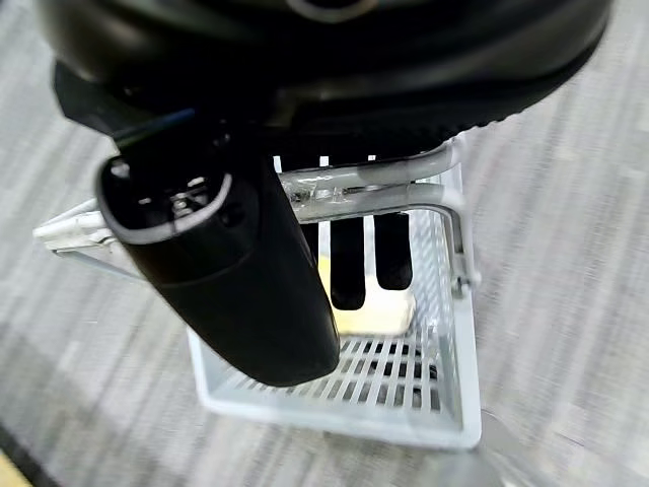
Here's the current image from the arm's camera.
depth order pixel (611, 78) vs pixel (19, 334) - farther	pixel (19, 334)
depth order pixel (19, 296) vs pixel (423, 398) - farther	pixel (19, 296)
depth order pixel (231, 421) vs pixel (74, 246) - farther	pixel (231, 421)
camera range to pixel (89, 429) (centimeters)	69.3
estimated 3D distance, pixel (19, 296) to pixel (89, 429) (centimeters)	45.4
